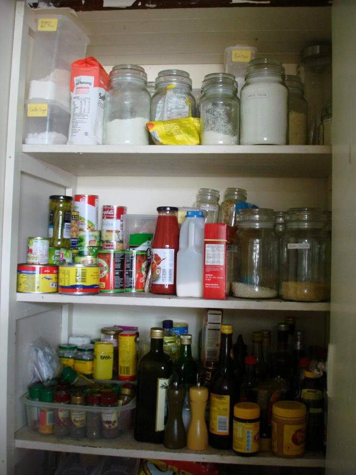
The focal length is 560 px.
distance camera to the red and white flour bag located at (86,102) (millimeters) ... 1499
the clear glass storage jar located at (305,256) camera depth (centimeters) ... 147.3
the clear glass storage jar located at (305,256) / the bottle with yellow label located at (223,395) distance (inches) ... 16.6
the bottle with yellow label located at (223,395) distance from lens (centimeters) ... 144.1
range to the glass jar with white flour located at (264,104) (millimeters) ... 1438
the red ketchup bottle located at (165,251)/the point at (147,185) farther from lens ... point at (147,185)
